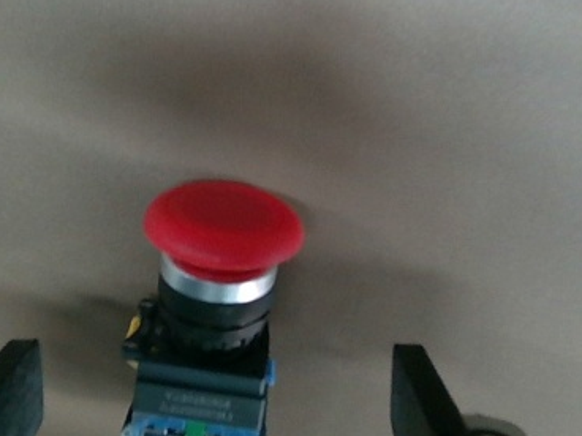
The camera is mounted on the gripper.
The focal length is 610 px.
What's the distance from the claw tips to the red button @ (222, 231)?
around 1.7 in
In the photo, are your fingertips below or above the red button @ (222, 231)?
below
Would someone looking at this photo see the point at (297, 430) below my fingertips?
yes
